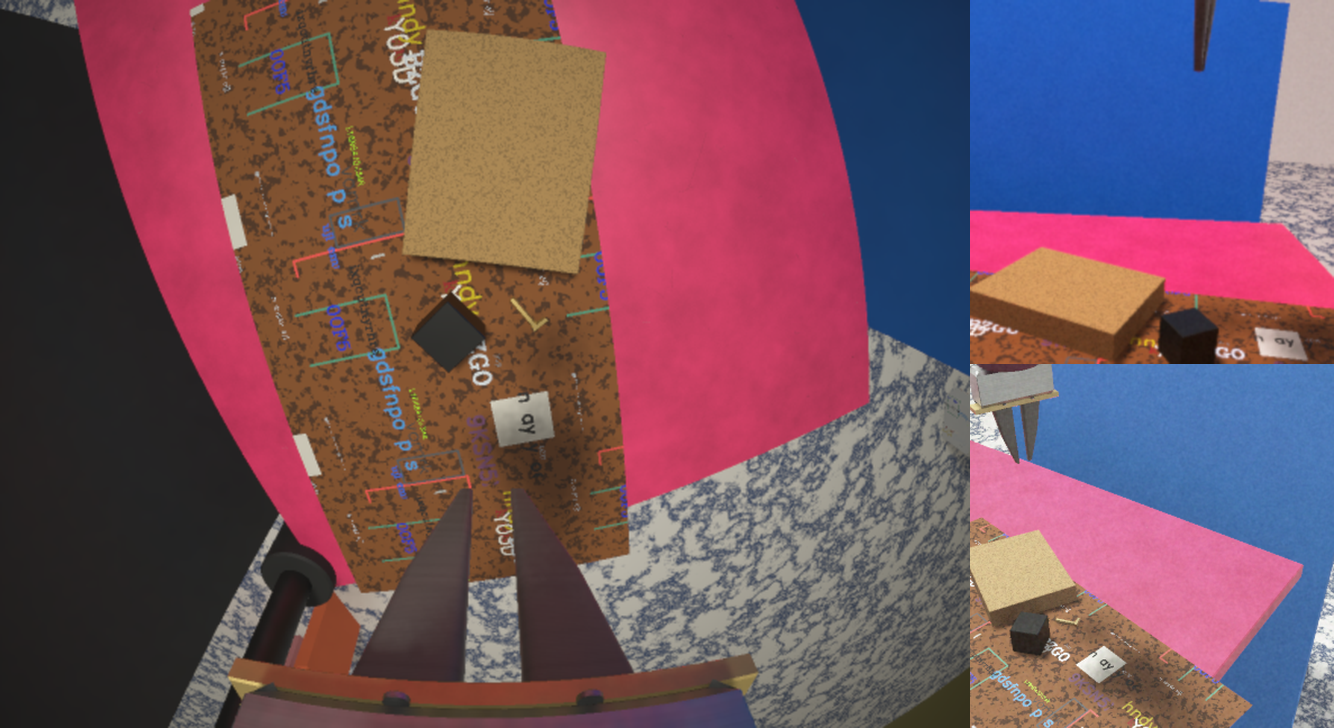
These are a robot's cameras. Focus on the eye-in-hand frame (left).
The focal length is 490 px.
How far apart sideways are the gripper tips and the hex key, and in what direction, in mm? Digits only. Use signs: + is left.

-32

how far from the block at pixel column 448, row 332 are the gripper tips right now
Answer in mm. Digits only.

238

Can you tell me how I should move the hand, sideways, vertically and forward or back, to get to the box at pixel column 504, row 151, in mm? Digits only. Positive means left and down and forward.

[-10, -122, 247]

